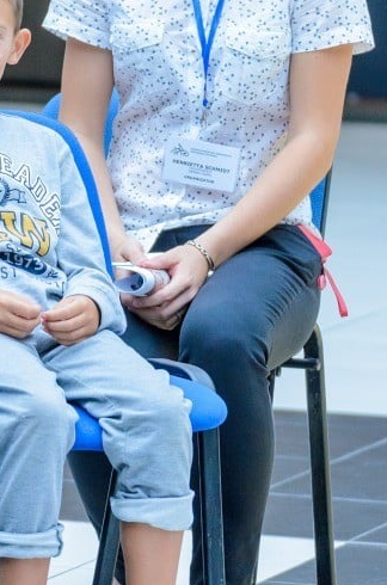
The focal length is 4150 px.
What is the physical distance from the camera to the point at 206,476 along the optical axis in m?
4.54

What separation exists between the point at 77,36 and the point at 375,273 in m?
5.46

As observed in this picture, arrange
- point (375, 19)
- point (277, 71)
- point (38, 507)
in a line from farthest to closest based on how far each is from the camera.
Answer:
point (375, 19) > point (277, 71) > point (38, 507)

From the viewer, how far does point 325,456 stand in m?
5.35

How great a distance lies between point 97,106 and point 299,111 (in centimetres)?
30

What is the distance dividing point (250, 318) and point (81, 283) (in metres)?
0.25

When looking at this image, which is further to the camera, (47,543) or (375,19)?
(375,19)

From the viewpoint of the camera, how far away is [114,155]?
5373mm

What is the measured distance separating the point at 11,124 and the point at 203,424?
54 centimetres

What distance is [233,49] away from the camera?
518 cm

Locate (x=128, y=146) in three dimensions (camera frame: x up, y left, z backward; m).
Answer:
(0.19, 0.08, -5.33)

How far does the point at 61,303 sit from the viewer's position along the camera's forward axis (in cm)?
457

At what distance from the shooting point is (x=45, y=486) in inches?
171

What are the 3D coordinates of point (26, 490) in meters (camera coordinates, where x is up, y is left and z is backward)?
(-0.21, 0.17, -4.34)

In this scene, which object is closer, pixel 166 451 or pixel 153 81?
pixel 166 451

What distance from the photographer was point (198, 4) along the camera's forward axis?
5.25m

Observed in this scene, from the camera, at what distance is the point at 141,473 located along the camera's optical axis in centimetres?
442

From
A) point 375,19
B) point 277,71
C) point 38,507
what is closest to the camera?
point 38,507

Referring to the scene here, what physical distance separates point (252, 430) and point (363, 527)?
153 centimetres

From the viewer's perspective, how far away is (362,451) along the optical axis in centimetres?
729

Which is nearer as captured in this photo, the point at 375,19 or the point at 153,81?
the point at 153,81

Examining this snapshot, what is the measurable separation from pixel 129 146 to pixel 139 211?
10cm

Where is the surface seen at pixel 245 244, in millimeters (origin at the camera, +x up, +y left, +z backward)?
(60, -65, -5155)
